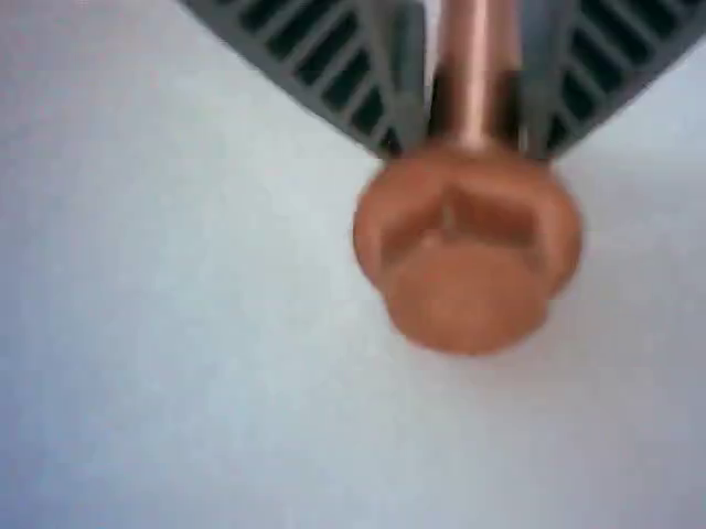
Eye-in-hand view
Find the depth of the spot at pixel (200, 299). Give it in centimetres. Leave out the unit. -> 13.2
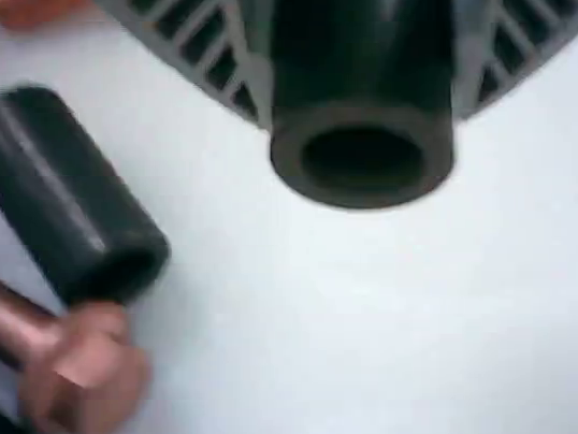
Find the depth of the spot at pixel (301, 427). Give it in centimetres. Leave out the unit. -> 24.3
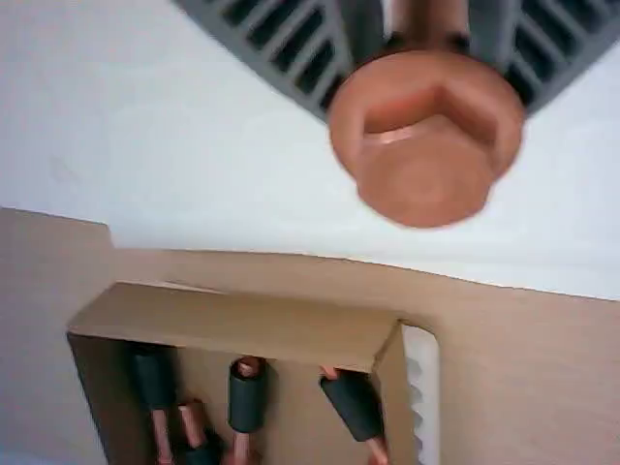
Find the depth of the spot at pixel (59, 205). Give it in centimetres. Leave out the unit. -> 26.8
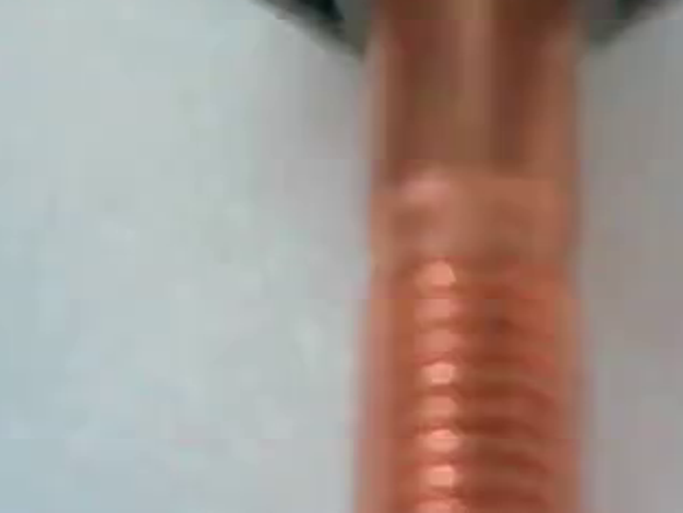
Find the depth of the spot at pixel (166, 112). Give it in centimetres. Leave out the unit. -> 11.1
